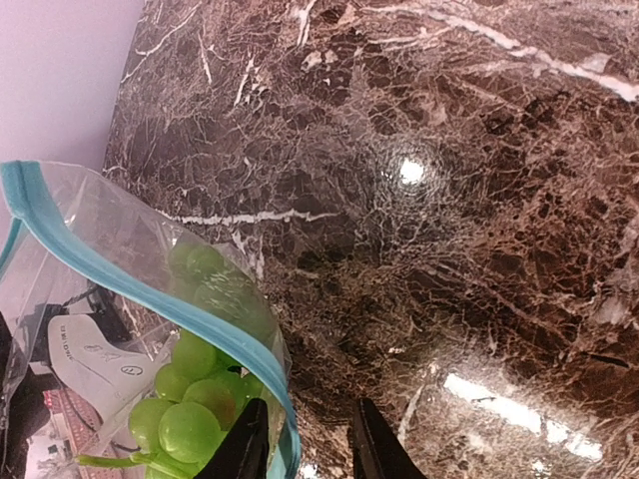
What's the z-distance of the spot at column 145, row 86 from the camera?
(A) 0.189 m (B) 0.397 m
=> (B)
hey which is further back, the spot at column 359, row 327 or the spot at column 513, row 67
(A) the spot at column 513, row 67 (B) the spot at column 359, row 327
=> (B)
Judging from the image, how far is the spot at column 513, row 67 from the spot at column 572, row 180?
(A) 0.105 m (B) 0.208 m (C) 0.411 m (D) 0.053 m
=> (D)
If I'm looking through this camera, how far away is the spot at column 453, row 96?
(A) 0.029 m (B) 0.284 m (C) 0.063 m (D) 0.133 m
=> (D)
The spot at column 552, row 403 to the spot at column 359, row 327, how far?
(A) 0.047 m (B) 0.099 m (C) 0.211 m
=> (B)
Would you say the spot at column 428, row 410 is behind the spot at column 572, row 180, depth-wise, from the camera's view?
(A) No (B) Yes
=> (B)
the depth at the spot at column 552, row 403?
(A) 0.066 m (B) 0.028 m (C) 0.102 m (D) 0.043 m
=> (C)
